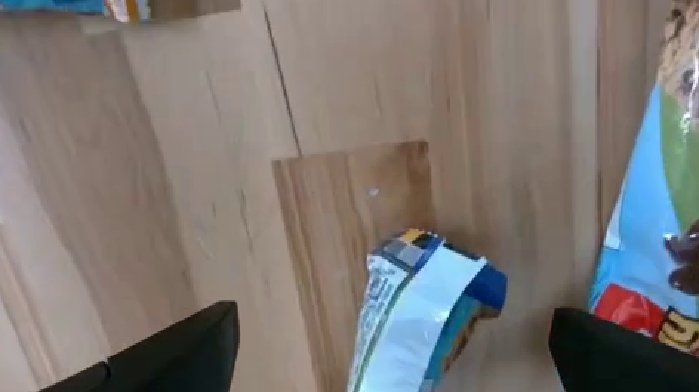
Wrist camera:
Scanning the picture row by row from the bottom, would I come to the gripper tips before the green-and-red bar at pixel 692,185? Yes.
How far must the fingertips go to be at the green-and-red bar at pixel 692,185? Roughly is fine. About 7cm straight-line.
